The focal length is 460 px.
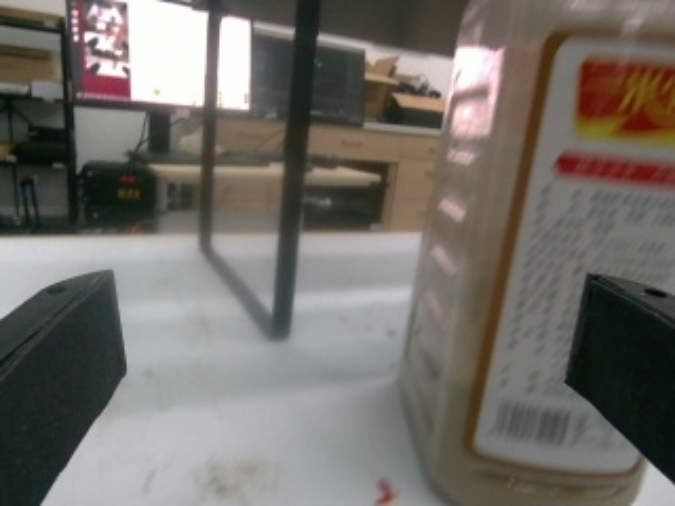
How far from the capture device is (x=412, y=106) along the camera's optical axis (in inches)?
119.38

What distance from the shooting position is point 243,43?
1.586 metres

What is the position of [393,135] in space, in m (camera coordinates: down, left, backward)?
(-0.735, -0.343, -2.918)

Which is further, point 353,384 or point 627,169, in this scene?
point 353,384

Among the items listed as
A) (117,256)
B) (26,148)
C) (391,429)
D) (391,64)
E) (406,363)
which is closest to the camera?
(391,429)

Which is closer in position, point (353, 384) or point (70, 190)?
point (353, 384)

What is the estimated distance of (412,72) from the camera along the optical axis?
3243 millimetres

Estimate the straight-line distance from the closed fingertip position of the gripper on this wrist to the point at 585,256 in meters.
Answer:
0.072

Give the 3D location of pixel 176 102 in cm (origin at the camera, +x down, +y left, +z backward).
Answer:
(-50.5, 54.1, -148.9)

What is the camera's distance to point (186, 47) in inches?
58.05

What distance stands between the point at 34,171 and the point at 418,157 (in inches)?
93.22

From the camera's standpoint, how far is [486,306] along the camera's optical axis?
0.142 m

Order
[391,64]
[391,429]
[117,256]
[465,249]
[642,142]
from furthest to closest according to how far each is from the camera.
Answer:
[391,64]
[117,256]
[391,429]
[465,249]
[642,142]

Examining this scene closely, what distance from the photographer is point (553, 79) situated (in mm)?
126

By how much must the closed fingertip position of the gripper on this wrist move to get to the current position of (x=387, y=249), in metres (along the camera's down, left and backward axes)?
(-0.011, -0.052, -0.383)

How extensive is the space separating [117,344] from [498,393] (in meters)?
0.112

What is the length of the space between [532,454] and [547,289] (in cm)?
5.3

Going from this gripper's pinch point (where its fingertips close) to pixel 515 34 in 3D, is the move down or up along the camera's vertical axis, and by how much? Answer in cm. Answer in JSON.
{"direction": "up", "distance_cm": 6.8}

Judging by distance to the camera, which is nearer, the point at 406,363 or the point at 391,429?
the point at 391,429

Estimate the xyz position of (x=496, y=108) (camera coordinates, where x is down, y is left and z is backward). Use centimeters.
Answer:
(-4.2, -4.6, -13.6)

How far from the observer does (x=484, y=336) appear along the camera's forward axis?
14.3 centimetres

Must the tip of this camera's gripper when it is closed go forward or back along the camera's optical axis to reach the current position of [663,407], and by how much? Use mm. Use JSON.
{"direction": "back", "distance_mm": 38}

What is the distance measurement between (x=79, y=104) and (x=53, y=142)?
4.806 ft

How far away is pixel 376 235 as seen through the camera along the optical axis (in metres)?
0.557

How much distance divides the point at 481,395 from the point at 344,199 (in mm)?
2767

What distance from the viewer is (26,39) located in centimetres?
241.8

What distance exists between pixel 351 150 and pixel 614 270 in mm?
2774
